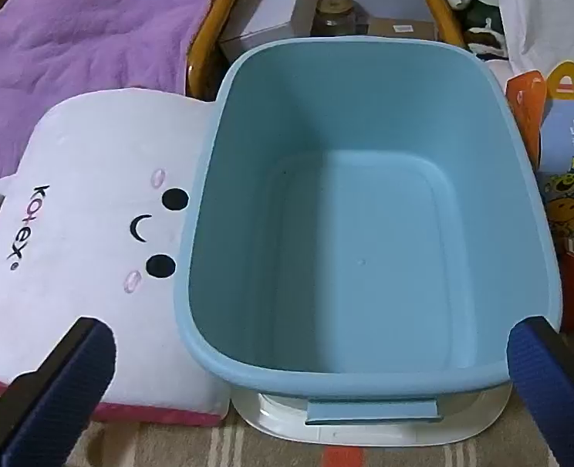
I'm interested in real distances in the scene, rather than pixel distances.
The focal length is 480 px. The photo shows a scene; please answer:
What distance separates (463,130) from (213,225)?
0.893ft

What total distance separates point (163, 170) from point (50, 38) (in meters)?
0.602

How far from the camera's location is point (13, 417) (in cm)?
7.3

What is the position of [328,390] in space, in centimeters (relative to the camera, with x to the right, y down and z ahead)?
(2.2, 8.9, 25.7)

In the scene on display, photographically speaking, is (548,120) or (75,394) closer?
(75,394)

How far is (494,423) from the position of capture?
366 mm

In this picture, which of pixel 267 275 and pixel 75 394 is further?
pixel 267 275

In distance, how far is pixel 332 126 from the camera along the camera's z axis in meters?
0.523

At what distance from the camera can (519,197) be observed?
12.95 inches

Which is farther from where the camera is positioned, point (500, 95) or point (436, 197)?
point (436, 197)

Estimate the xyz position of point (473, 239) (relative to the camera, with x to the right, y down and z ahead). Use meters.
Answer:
(0.179, 0.009, 0.434)

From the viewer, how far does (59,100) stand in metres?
0.818

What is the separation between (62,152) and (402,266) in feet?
1.276

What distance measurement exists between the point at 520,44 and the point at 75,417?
31.38 inches

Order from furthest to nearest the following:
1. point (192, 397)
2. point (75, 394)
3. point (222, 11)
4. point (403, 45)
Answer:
point (222, 11), point (403, 45), point (192, 397), point (75, 394)

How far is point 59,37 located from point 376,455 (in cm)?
91.9

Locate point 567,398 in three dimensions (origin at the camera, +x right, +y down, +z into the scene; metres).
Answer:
(0.054, 0.034, 0.077)

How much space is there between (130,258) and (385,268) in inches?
9.55

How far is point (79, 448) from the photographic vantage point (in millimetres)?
390

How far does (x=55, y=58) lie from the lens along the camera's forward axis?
0.832 meters

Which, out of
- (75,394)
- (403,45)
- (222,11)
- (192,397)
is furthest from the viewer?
(222,11)

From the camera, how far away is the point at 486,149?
1.319 ft

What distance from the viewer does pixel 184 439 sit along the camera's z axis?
1.281 feet
